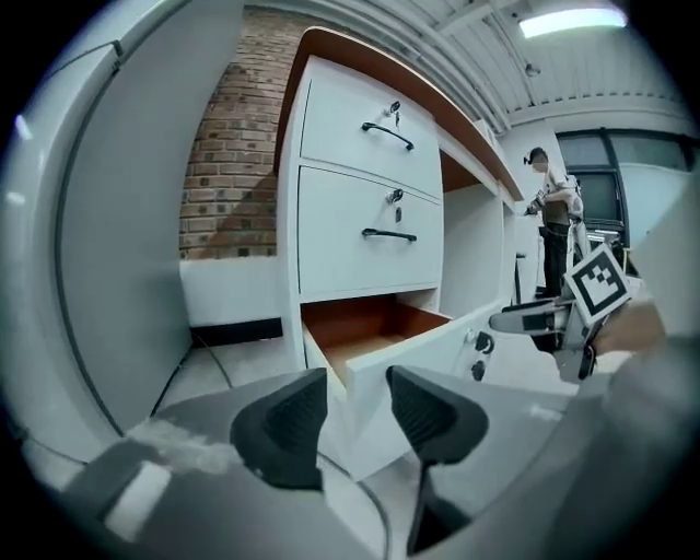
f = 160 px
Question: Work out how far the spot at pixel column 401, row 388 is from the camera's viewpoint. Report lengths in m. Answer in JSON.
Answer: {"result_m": 0.094}

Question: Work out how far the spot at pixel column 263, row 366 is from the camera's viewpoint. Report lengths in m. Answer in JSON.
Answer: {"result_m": 0.478}

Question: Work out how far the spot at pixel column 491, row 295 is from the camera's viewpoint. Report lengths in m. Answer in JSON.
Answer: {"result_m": 0.620}

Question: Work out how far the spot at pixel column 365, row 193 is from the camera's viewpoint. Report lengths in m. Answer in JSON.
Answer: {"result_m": 0.235}

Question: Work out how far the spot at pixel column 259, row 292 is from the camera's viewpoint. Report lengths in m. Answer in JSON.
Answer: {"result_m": 0.607}

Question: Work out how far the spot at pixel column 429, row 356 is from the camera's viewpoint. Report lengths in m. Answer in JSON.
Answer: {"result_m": 0.127}

